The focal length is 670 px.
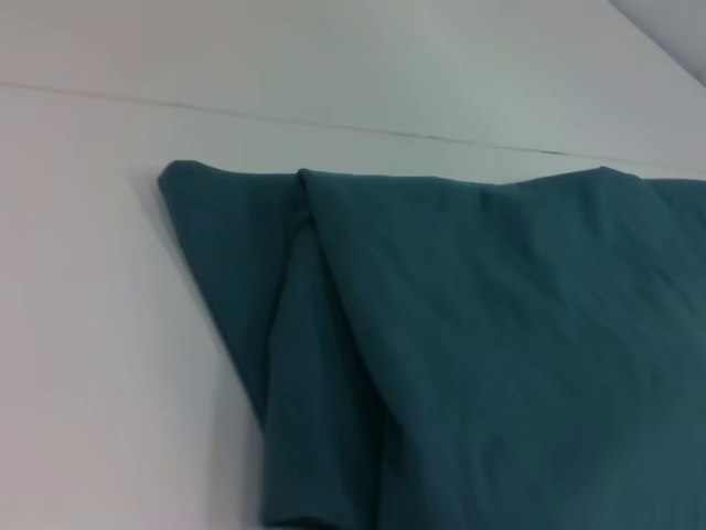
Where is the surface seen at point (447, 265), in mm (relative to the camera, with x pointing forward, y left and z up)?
(309, -47, 2)

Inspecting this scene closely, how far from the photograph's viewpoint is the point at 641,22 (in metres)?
0.963

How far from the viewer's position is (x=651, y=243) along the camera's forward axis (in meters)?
0.433

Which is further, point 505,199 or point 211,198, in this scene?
point 505,199

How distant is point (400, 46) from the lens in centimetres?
53.1

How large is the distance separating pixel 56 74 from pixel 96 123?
0.036 m

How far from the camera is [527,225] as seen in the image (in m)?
0.373

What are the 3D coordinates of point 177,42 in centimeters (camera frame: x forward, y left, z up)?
(38.7, 9.6, 13.0)

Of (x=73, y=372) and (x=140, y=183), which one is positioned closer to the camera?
(x=73, y=372)

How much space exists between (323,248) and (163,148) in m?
0.098

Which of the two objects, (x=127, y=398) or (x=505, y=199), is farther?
(x=505, y=199)

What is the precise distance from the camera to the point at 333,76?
1.455 ft

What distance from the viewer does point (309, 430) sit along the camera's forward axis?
0.221 meters

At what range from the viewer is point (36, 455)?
0.196 metres

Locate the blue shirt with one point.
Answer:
[496,353]

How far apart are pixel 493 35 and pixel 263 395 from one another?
0.521 metres

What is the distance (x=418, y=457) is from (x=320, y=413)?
0.123 feet

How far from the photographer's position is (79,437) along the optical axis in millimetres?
205
